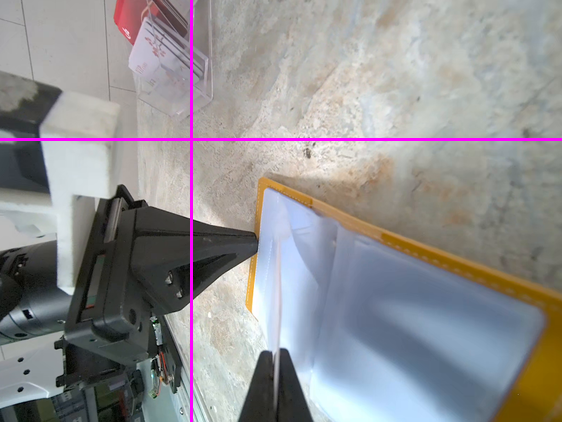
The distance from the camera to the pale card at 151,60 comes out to 238 millimeters.
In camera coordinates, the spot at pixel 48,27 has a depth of 449 millimeters.
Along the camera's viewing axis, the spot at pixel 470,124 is 86 millimeters out.
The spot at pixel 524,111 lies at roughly 77 millimeters from the camera.
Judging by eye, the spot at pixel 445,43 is 91 millimeters from the camera.
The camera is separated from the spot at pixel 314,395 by 129 millimeters.
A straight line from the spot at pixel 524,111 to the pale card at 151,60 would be 279 millimeters long.
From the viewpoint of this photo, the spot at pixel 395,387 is 94 millimeters away.
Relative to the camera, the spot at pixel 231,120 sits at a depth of 208 millimeters.
